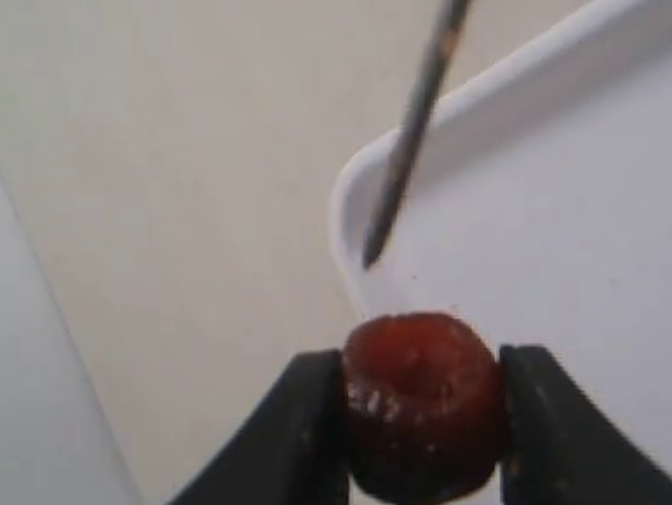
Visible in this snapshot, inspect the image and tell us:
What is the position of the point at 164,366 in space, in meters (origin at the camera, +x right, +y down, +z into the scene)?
(-0.075, 0.049, 0.391)

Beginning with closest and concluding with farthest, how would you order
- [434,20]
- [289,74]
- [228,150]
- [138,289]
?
[434,20], [289,74], [228,150], [138,289]

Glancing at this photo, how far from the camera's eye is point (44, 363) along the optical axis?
44.7 cm

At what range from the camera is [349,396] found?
0.108 meters

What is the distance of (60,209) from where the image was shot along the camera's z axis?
0.422 m

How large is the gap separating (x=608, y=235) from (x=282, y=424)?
0.470 ft

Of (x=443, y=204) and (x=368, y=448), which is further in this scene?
(x=443, y=204)

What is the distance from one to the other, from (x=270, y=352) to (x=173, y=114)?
0.329ft

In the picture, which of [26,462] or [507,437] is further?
[26,462]

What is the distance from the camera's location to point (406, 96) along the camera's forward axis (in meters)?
0.254

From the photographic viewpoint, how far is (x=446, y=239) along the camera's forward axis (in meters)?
0.255

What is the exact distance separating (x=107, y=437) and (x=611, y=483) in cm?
40.2

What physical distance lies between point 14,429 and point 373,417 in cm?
36.2

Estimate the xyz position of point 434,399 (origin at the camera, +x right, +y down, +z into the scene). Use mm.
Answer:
(12, 18, 104)

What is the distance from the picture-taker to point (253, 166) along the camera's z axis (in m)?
0.313

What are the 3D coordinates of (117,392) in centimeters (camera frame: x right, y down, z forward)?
(-10.3, 6.6, 42.7)

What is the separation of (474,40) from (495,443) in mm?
150

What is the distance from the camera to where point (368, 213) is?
270 mm

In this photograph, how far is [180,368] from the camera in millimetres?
382

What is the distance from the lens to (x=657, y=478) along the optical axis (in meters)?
0.082

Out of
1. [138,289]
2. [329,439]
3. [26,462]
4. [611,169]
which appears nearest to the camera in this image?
[329,439]

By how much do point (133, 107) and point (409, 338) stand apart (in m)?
0.272

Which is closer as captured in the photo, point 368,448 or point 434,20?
point 368,448
